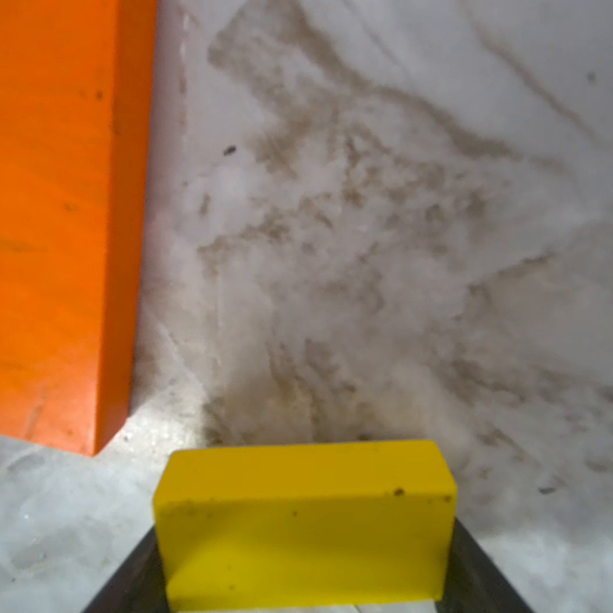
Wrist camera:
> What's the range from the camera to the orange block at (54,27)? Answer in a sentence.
The camera sees the orange block at (54,27) at a depth of 6 cm.
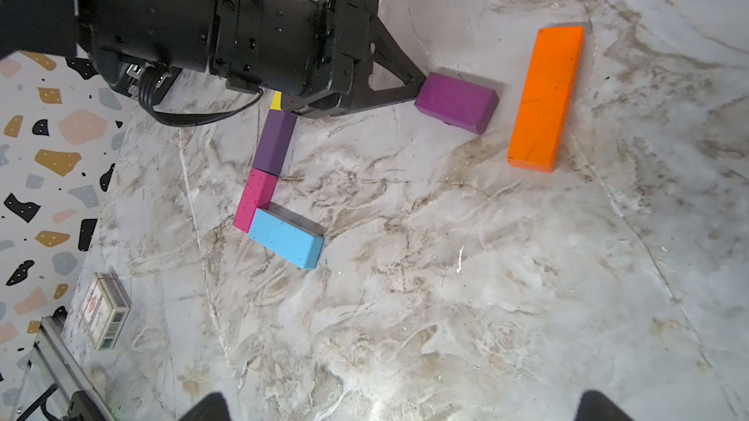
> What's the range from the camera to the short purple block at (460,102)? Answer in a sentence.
The camera sees the short purple block at (460,102) at a depth of 26 cm.
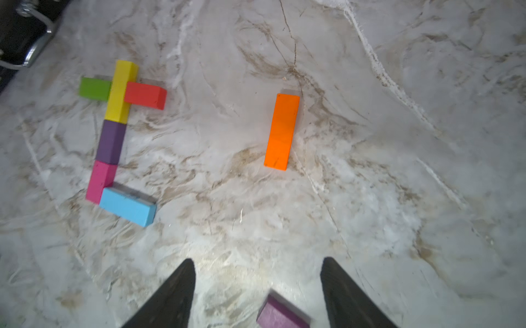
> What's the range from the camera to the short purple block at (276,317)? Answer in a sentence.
The camera sees the short purple block at (276,317) at a depth of 22 cm.
